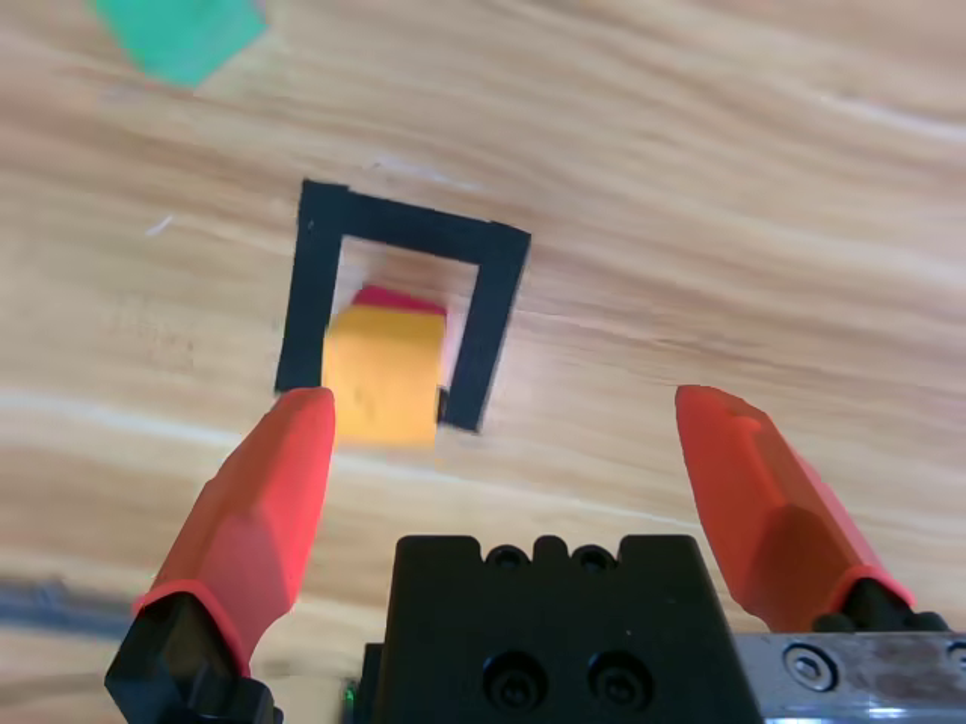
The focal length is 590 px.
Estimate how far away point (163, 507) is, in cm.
30.6
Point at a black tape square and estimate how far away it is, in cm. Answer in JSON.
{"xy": [497, 317], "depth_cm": 27.9}
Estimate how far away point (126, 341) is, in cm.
27.4
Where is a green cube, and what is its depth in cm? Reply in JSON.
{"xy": [183, 33], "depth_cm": 19.7}
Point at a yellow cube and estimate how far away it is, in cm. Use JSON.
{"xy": [385, 392], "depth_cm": 20.5}
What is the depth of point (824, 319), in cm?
28.7
